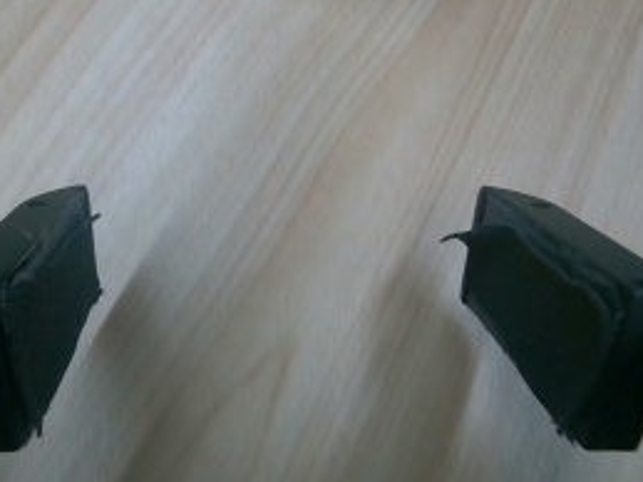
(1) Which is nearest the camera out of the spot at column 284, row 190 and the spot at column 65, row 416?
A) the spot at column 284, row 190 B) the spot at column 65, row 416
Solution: B
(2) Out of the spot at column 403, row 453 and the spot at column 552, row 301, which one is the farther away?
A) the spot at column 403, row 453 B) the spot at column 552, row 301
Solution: A
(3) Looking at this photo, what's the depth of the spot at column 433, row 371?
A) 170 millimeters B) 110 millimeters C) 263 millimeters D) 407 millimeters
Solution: B
